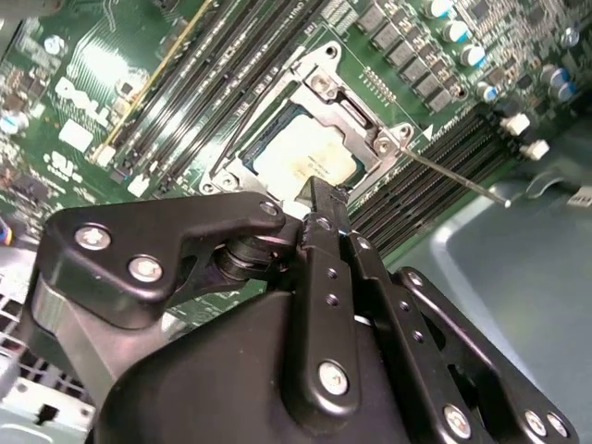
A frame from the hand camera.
Prompt: Tell me the distance between the camera and the surface at <351, 64>. No need to be exact. Spell it out.
Response: seven inches

Prompt: Taking depth into account, what's the distance between the surface at <277, 250> and the surface at <548, 30>? No need to be exact. Spell it out.
Response: seven inches

Prompt: does the surface at <452, 401> sit further than 2 inches away from the lens
Return a boolean.
Response: true

Prompt: Check which of the surface at <440, 35> and the surface at <80, 332> is farther from the camera.
Response: the surface at <440, 35>

